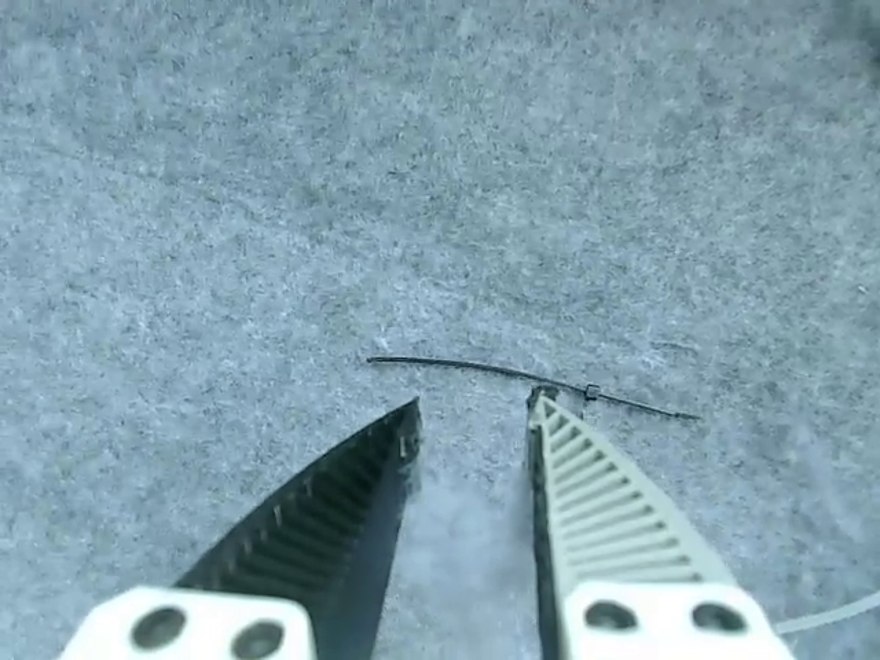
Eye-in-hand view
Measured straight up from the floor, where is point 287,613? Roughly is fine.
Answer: 14 cm
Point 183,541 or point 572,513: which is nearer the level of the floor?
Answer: point 183,541
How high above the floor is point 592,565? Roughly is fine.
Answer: 12 cm
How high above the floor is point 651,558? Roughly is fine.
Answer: 12 cm
